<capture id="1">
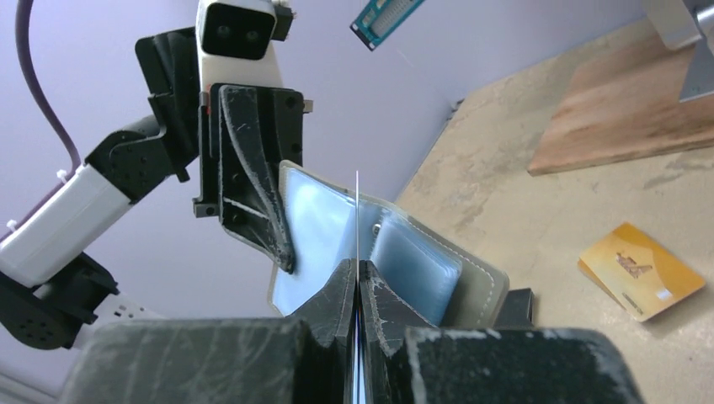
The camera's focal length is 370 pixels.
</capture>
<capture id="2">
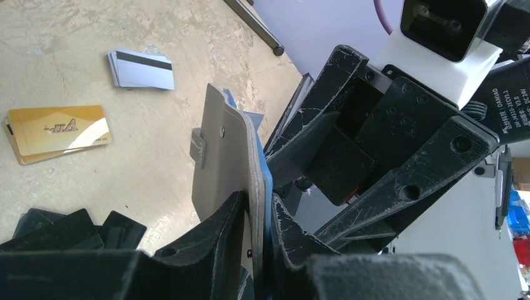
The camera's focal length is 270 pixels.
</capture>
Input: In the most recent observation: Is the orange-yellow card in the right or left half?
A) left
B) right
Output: A
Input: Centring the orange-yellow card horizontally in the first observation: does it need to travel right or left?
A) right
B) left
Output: B
